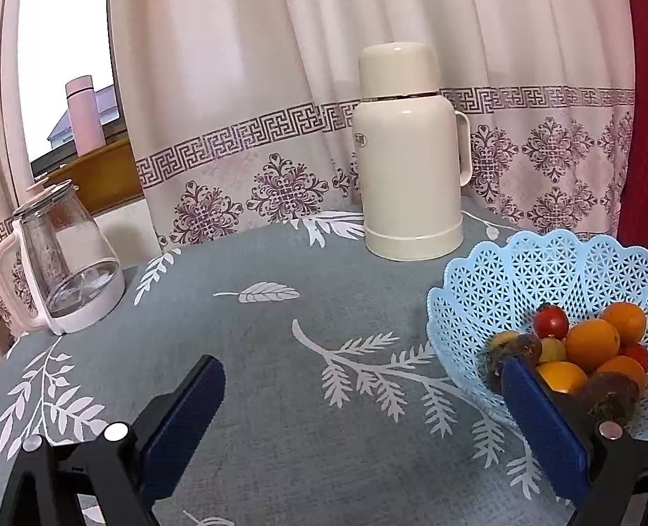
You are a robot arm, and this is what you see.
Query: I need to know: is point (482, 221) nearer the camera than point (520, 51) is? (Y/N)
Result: Y
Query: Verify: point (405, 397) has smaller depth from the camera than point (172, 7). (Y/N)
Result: Y
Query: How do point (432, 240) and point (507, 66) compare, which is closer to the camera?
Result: point (432, 240)
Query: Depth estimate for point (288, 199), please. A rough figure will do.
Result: 601 mm
